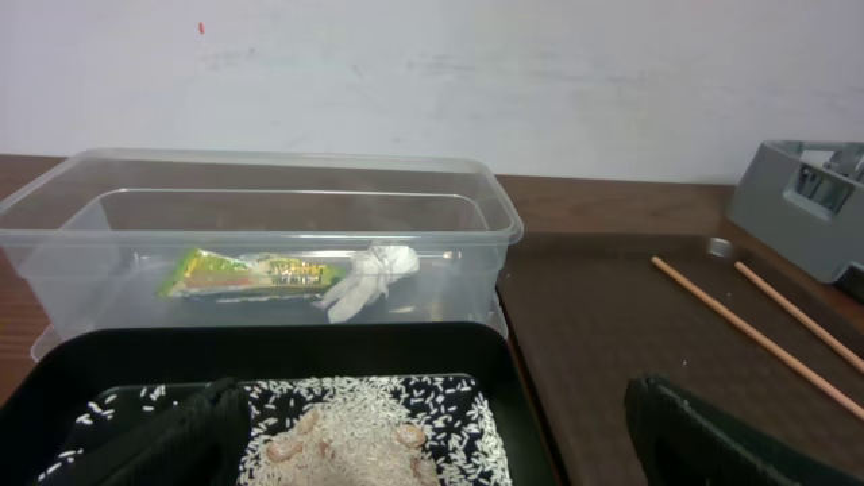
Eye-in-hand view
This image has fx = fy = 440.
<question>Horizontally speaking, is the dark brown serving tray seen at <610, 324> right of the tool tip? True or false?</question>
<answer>True</answer>
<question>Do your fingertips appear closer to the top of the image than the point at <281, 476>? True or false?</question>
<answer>True</answer>
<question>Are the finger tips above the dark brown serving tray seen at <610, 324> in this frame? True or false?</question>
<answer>False</answer>
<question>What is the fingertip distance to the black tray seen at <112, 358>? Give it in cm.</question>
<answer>25.7 cm</answer>
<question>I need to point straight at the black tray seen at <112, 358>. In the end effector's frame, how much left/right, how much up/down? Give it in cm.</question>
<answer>19.4 cm left, then 10.5 cm down</answer>
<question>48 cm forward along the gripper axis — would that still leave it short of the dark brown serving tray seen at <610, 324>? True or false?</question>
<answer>False</answer>
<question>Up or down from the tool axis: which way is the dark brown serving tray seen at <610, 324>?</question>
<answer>Down</answer>
